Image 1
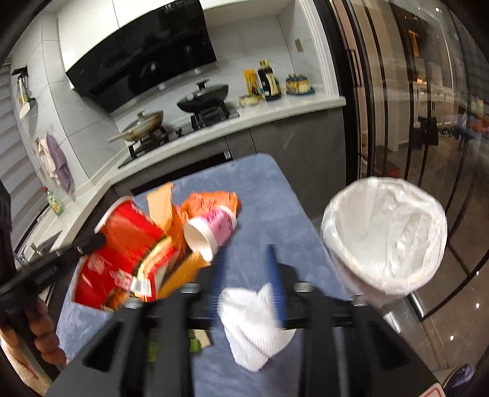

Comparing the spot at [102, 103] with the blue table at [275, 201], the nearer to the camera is the blue table at [275, 201].
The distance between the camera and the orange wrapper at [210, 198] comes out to 41.7 cm.
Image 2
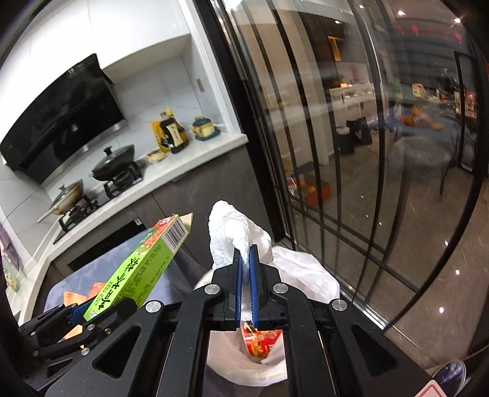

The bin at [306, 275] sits 28.8 cm from the camera.
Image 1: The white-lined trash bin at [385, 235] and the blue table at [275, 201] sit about 30.6 cm from each other.
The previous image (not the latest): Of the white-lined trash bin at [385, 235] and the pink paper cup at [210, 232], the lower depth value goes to the pink paper cup.
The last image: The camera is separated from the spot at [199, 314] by 6.3 cm.
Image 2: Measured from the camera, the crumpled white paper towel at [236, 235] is 11.9 cm away.
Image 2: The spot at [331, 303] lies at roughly 6.5 cm from the camera.
